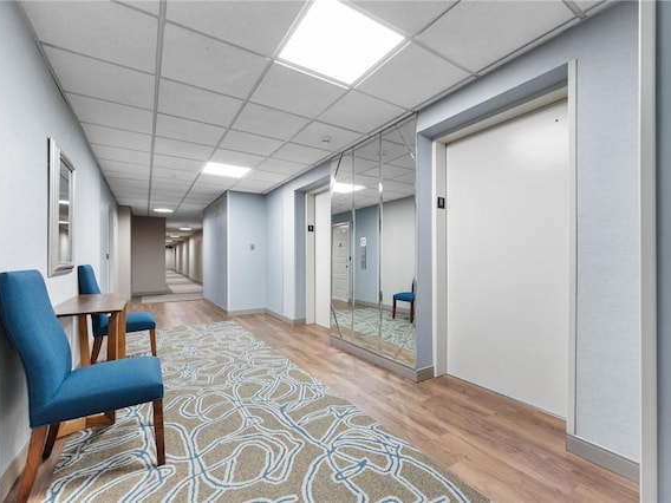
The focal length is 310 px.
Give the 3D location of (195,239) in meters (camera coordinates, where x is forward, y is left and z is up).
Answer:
(16.03, 7.11, 0.63)

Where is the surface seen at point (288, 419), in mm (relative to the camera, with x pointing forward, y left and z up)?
(2303, 342, -1248)

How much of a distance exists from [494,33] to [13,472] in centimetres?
367

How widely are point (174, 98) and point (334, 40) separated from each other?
1570 millimetres

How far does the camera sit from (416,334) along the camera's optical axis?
2999mm

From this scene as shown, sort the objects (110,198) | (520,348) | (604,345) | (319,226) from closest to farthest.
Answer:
(604,345) < (520,348) < (319,226) < (110,198)

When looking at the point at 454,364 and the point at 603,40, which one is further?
the point at 454,364

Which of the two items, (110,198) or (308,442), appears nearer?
(308,442)

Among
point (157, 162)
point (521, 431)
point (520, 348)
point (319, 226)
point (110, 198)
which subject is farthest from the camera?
point (110, 198)

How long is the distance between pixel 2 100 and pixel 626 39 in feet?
10.9

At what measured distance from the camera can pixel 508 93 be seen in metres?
2.28

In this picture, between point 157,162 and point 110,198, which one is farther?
point 110,198

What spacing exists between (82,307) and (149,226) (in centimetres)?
966

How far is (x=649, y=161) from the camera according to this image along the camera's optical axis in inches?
30.5

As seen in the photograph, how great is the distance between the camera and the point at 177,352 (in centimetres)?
396

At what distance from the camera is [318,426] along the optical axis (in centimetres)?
220

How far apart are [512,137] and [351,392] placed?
8.68 feet

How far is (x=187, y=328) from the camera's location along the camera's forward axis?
5260 millimetres

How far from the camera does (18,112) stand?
1.79m

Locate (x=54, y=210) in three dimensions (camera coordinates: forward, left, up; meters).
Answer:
(2.40, 2.11, 0.31)

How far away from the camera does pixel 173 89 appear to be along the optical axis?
8.49 feet

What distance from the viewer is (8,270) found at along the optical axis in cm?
168

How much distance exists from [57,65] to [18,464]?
2553 millimetres
